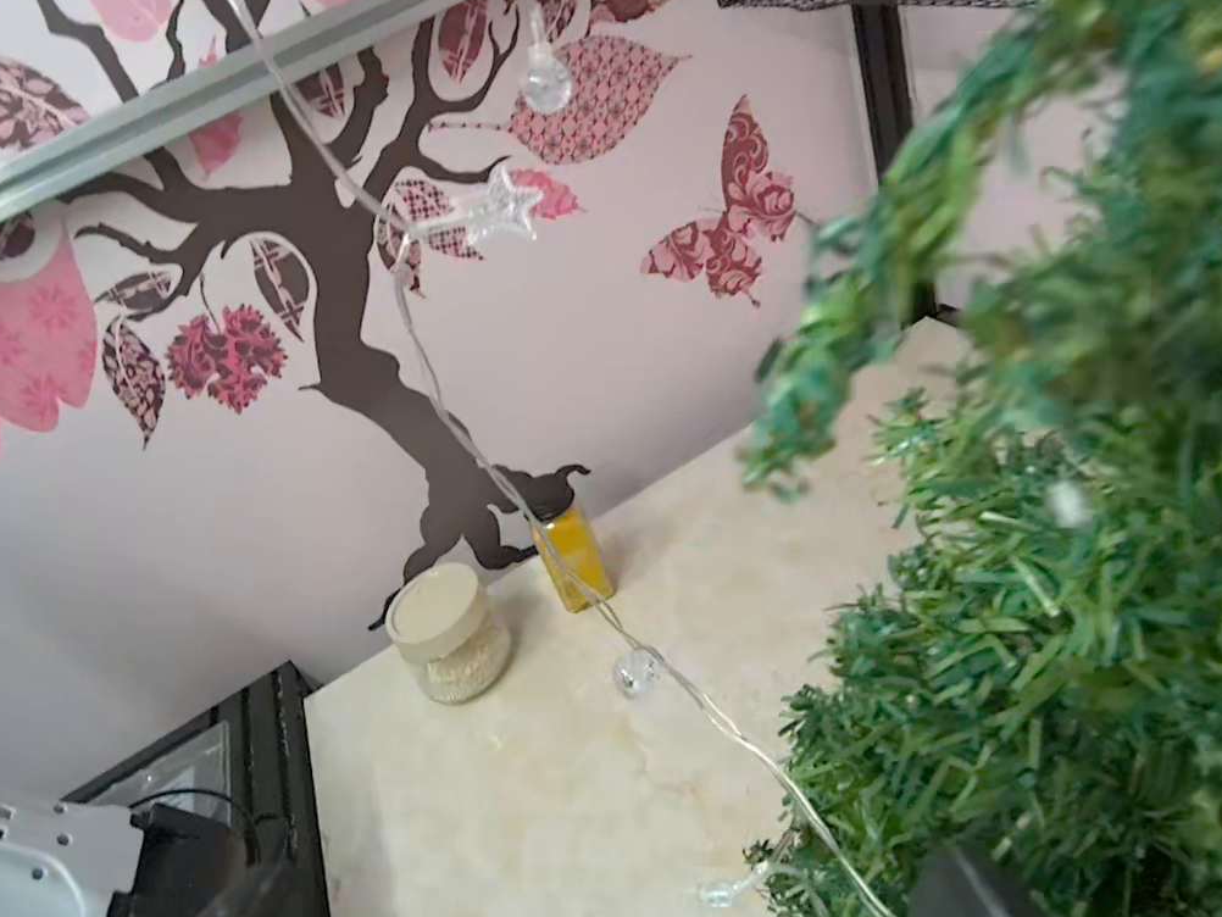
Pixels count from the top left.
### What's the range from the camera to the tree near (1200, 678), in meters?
0.152 m

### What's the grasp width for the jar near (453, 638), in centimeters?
7.5 cm

